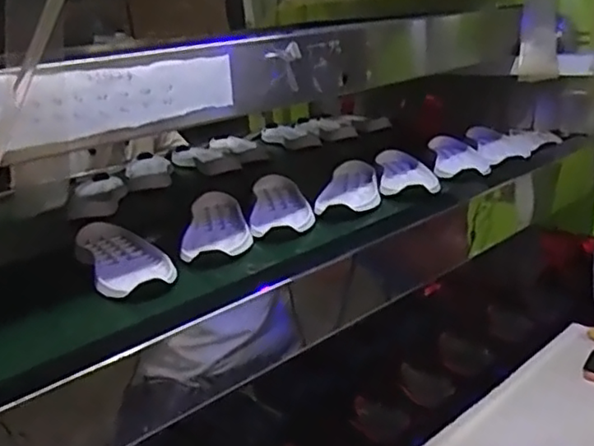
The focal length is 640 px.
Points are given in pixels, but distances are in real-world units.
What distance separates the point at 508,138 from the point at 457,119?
175mm

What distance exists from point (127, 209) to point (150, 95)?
39.5 cm

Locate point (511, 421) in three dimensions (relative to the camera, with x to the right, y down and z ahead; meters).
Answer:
(0.292, 0.271, 0.866)

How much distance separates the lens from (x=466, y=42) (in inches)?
42.09

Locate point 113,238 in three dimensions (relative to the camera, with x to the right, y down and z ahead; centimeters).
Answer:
(-22.8, 1.9, 79.0)

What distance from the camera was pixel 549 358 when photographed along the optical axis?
988 mm

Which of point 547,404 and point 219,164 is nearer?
point 547,404

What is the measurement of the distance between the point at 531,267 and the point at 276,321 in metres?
0.510

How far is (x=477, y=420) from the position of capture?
0.876 meters

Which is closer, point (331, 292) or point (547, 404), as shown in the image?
point (547, 404)

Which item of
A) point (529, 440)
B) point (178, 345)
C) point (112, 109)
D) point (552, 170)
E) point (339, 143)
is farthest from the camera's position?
point (339, 143)

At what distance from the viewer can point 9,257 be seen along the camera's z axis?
2.578 feet

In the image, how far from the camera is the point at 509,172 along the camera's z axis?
36.41 inches

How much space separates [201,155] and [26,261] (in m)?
0.450

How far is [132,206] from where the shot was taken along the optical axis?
0.990 meters

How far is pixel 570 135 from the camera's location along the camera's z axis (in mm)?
1111

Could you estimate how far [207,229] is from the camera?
2.641ft

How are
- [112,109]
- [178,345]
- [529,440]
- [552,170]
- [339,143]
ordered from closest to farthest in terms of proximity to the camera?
[112,109], [529,440], [552,170], [178,345], [339,143]

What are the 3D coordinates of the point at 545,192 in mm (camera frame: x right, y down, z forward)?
(403, -50, 1031)

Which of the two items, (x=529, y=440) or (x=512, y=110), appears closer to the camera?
(x=529, y=440)

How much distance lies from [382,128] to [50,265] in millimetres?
734

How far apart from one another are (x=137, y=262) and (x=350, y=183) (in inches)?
13.71

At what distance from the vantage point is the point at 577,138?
1.098 m
